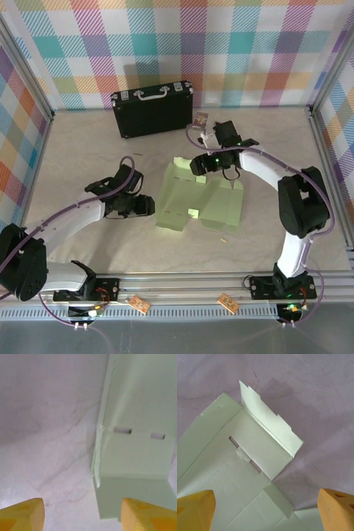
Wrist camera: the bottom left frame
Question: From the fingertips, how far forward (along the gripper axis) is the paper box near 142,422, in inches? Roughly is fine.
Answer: Close to 4 inches.

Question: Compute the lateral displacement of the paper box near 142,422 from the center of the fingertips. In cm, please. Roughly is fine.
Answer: My estimate is 6 centimetres to the right.

